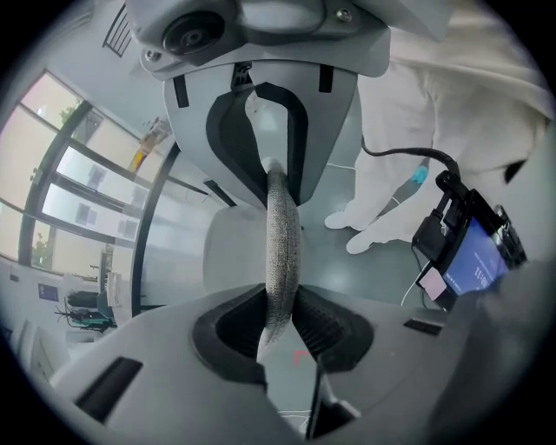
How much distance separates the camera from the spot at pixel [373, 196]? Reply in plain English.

The spot at pixel [373, 196] sits about 430 mm away.

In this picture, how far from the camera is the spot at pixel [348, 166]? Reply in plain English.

Approximately 912 mm.

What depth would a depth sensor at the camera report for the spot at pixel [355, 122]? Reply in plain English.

1049 mm, roughly.

